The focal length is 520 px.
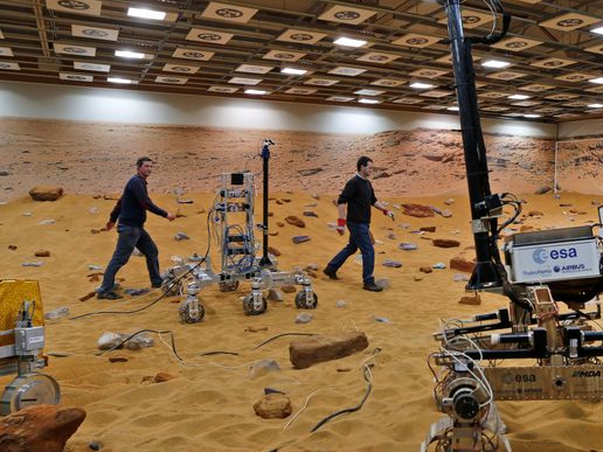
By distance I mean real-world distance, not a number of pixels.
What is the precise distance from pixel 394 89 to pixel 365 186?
668 cm

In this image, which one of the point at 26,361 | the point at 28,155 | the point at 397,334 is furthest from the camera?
the point at 28,155

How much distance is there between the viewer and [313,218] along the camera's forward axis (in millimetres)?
13204

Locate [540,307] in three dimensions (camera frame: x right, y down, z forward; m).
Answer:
(1.07, 0.37, 2.24)

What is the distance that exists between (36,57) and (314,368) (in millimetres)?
9684

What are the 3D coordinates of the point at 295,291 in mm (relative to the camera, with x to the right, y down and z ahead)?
(-84, 957, 7570)

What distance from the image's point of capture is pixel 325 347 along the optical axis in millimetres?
4187

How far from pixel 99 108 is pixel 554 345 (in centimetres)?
1274

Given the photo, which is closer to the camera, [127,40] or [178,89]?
[127,40]

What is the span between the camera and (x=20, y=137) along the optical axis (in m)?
12.3

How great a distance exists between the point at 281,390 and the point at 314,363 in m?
0.63

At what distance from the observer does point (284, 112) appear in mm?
14523

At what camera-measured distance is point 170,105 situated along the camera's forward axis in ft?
44.2

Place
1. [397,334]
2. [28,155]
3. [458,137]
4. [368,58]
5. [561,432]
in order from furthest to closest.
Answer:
1. [458,137]
2. [28,155]
3. [368,58]
4. [397,334]
5. [561,432]

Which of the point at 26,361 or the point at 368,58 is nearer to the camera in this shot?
the point at 26,361

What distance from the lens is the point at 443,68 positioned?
11035 millimetres

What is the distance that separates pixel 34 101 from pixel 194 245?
5.31 m

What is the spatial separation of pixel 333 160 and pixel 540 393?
519 inches

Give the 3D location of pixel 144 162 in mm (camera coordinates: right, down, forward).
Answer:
(-2115, -855, 7149)

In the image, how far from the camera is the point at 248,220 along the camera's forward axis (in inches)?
272

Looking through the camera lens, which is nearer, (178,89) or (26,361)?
(26,361)

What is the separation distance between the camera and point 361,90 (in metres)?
13.4

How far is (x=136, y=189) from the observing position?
22.8 feet
